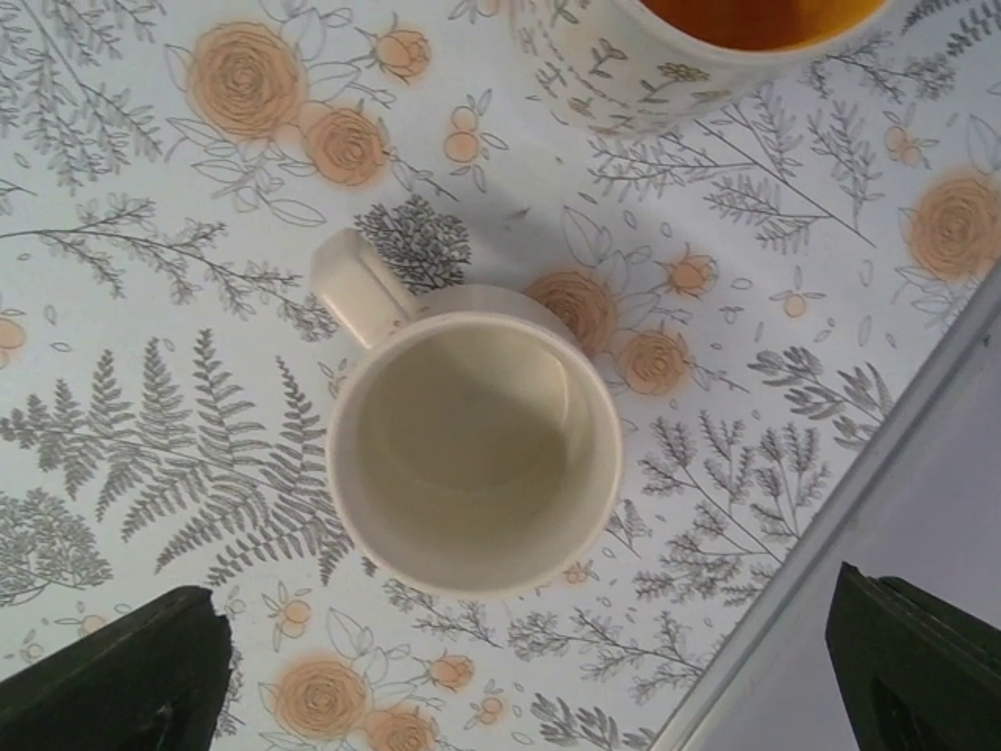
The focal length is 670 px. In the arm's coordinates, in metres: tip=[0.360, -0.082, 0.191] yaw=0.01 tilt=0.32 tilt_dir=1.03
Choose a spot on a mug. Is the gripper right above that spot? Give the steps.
Mug: at (474, 445)
Spot straight below the gripper: (472, 390)
Offset right in the image ~ 0.000 m
Offset up in the image ~ -0.023 m
Image right, in the arm's axes = (cos(yaw), sin(yaw)) = (cos(0.01), sin(0.01)) = (1.000, 0.010)
Image up, in the arm's axes = (-sin(yaw), cos(yaw)) = (-0.010, 1.000)
Move = offset right * image right + offset up * image up = 0.000 * (1.000, 0.010) + (-0.023) * (-0.010, 1.000) = (0.000, -0.023) m
Goal = tip + move = (0.360, -0.082) + (0.000, -0.023) = (0.360, -0.105) m
Distance to move = sqrt(0.000**2 + (-0.023)**2) = 0.023 m
Lined up (within 0.02 m)? 0.023 >= 0.02, so no
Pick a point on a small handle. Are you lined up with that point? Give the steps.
Small handle: at (358, 290)
Spot straight below the gripper: (472, 390)
Offset right in the image ~ -0.036 m
Offset up in the image ~ 0.043 m
Image right, in the arm's axes = (cos(yaw), sin(yaw)) = (cos(0.01), sin(0.01)) = (1.000, 0.010)
Image up, in the arm's axes = (-sin(yaw), cos(yaw)) = (-0.010, 1.000)
Move = offset right * image right + offset up * image up = -0.036 * (1.000, 0.010) + 0.043 * (-0.010, 1.000) = (-0.036, 0.043) m
Goal = tip + move = (0.360, -0.082) + (-0.036, 0.043) = (0.324, -0.039) m
Distance to move = sqrt((-0.036)**2 + 0.043**2) = 0.056 m
Lined up (within 0.02 m)? 0.056 >= 0.02, so no
